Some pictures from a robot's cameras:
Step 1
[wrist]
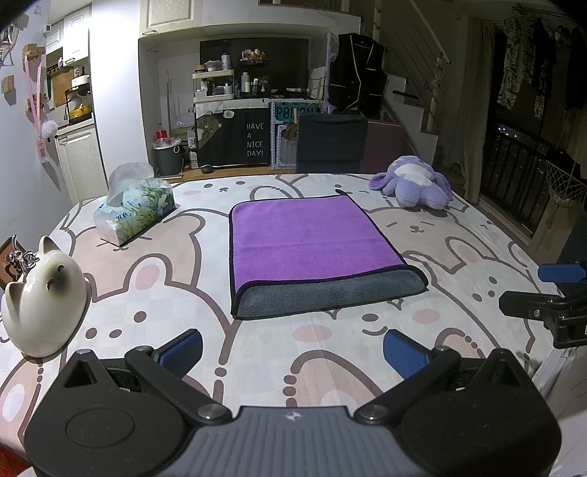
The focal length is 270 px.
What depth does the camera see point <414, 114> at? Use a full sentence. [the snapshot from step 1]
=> Relative to the camera, point <414, 114> sits at a depth of 199.8 cm.
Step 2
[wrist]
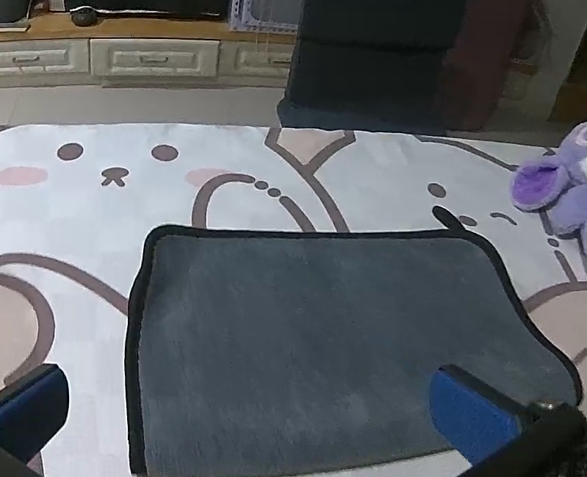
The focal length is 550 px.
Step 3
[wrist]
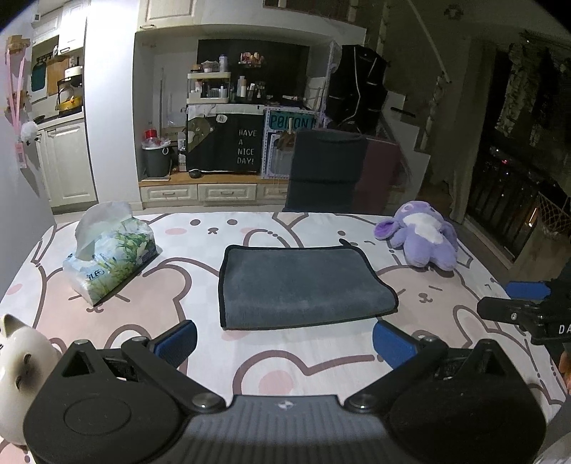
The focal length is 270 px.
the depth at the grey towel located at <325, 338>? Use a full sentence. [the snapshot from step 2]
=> Along the camera's viewing axis, the grey towel located at <325, 338> is 35.8 cm out.
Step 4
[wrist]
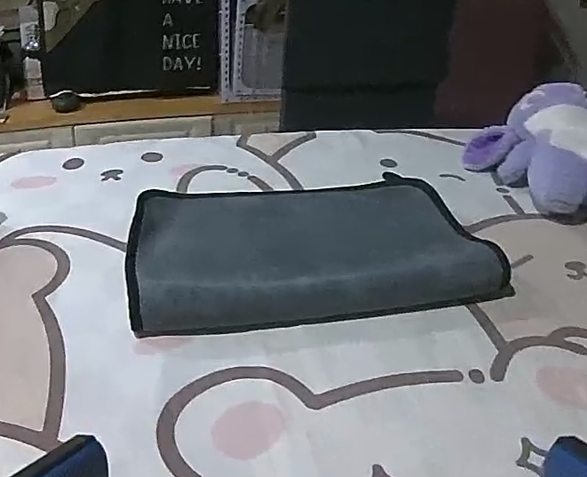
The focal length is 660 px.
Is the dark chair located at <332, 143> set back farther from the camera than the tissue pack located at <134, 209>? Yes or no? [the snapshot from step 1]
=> Yes.
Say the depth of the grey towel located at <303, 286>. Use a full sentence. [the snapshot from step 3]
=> The grey towel located at <303, 286> sits 46.2 cm from the camera.
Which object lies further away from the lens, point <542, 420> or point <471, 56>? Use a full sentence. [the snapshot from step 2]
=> Given point <542, 420> and point <471, 56>, the farther one from the lens is point <471, 56>.
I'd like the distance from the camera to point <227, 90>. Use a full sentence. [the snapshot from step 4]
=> Relative to the camera, point <227, 90> sits at a depth of 225.9 cm.
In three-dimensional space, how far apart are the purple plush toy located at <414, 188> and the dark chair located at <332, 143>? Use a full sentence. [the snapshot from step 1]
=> The vector from the purple plush toy located at <414, 188> to the dark chair located at <332, 143> has a length of 82.3 cm.
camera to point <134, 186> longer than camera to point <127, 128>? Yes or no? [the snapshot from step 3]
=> Yes.
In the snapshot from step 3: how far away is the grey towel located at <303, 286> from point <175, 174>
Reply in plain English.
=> Straight-line distance, point <175, 174> to the grey towel located at <303, 286>: 198.7 cm.
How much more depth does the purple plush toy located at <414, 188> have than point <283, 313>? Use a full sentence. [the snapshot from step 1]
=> The difference in camera distance, the purple plush toy located at <414, 188> minus point <283, 313>, is 24.0 cm.
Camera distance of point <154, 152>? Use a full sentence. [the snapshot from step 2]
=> The image puts point <154, 152> at a depth of 48.7 cm.
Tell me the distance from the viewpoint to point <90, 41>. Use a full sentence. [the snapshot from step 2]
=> In camera coordinates, point <90, 41> has a depth of 181.0 cm.
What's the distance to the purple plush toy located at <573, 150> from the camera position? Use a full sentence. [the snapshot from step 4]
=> The z-distance from the camera to the purple plush toy located at <573, 150> is 65.1 cm.
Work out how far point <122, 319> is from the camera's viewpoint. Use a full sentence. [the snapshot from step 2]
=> The image puts point <122, 319> at a depth of 35.1 cm.
